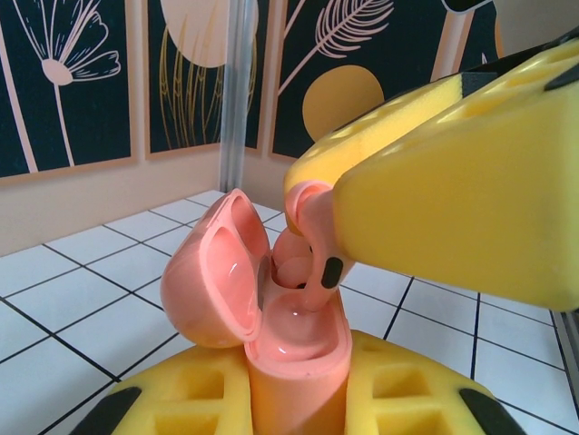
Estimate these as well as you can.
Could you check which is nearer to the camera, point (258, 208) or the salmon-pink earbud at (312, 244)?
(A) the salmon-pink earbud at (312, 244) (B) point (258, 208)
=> (A)
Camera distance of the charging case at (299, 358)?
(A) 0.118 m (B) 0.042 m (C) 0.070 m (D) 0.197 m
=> (C)
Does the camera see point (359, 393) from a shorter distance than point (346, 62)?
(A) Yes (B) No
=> (A)
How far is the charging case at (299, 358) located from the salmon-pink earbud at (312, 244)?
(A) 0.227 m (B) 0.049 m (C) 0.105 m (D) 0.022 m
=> (D)
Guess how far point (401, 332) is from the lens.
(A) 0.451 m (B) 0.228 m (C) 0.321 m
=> (A)
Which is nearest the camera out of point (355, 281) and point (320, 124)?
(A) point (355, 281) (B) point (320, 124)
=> (A)
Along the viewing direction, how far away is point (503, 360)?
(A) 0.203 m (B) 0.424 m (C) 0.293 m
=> (B)
